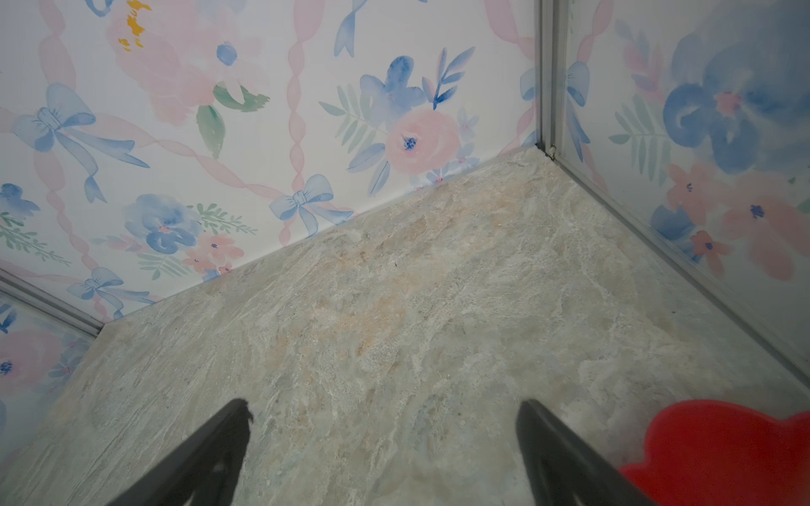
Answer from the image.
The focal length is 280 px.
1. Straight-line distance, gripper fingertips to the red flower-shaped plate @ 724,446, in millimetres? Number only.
290
